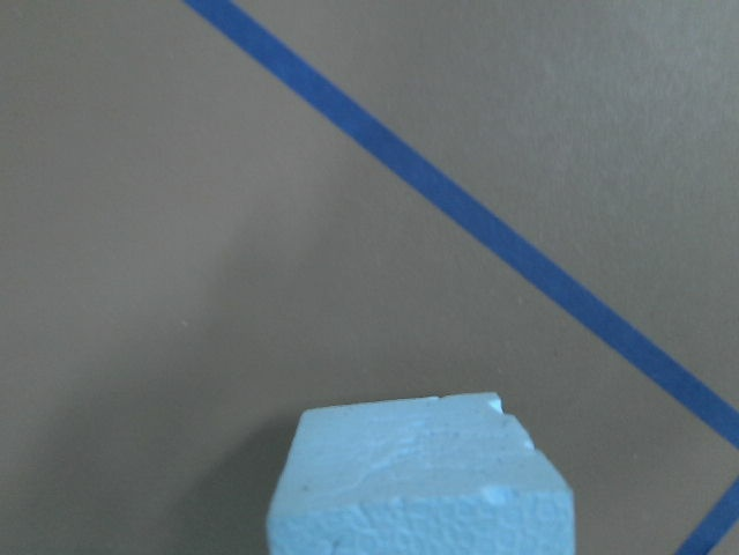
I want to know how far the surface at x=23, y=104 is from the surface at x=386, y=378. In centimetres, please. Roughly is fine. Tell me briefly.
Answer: Approximately 17 cm.
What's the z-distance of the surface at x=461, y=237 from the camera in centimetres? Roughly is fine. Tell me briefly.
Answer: Maybe 20 cm.
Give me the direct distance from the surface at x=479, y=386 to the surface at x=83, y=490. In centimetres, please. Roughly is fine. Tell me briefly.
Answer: It comes to 16 cm.
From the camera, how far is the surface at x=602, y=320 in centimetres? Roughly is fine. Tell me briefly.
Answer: 20 cm or so.
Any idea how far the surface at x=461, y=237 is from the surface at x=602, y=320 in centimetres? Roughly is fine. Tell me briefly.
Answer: My estimate is 6 cm.
